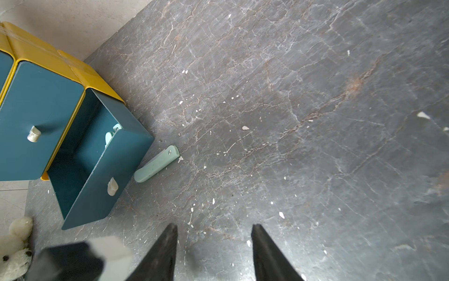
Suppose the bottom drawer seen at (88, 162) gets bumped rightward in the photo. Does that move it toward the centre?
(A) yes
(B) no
A
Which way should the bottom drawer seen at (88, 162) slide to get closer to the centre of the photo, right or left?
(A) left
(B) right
B
